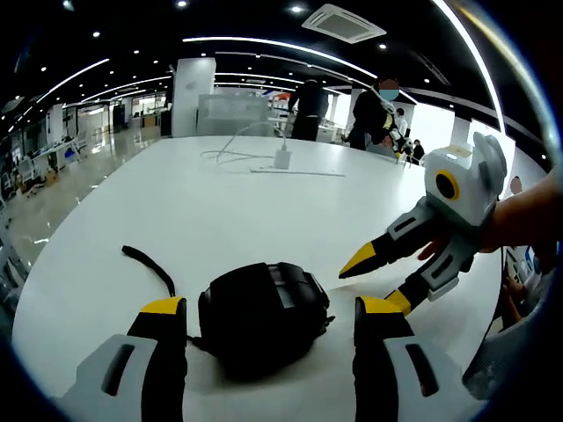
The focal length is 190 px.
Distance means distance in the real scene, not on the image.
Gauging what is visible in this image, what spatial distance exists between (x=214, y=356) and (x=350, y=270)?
0.533 feet

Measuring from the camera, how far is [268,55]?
3722 millimetres

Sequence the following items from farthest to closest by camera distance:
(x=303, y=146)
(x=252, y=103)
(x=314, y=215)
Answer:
1. (x=252, y=103)
2. (x=303, y=146)
3. (x=314, y=215)

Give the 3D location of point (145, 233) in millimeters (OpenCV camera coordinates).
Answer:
(-195, 29, 224)

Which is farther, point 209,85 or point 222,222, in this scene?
point 209,85

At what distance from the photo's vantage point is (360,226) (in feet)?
1.031

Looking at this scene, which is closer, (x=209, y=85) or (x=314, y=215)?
(x=314, y=215)

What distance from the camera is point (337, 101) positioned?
535.3cm

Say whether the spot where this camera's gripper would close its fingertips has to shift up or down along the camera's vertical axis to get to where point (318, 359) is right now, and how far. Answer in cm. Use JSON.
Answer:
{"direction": "down", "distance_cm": 6.8}

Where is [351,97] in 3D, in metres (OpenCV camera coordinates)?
(2.490, -3.954, 5.040)

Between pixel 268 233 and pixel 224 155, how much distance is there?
0.436 meters

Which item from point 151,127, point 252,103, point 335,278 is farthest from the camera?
point 151,127

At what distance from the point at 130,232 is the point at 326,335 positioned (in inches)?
11.56

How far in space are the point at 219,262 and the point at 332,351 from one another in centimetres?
15.6

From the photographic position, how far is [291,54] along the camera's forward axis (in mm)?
3691

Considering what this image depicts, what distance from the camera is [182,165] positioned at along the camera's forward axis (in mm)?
474

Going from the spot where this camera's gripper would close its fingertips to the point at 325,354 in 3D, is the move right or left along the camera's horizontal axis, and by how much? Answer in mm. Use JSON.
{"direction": "right", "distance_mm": 39}

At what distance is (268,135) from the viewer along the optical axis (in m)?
1.102

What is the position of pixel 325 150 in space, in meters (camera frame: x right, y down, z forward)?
(0.248, -0.327, 0.903)

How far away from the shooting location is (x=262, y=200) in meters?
0.352

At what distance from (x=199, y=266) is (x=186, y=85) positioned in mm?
5409

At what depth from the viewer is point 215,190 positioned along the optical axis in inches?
14.36

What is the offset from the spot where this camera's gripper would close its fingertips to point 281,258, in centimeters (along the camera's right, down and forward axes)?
(0.2, -0.3, 11.4)

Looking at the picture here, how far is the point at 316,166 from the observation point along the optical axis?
59.8 cm

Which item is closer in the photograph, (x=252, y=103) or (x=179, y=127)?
(x=252, y=103)

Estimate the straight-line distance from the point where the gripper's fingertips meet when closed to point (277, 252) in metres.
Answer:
0.121

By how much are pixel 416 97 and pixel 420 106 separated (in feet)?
1.188
